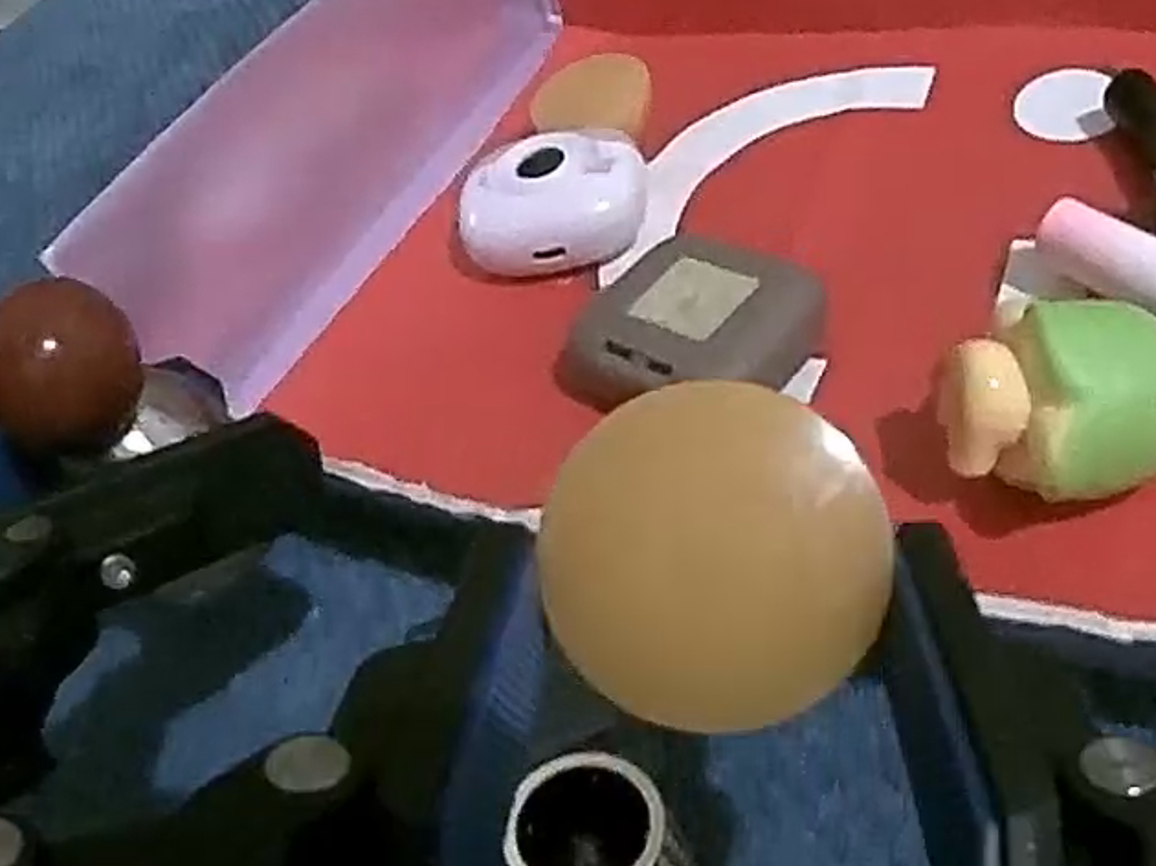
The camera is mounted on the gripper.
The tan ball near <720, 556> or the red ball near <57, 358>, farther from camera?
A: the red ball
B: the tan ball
A
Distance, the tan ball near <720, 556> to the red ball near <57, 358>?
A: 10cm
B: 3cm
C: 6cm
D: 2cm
A
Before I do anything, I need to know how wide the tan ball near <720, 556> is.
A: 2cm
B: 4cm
B
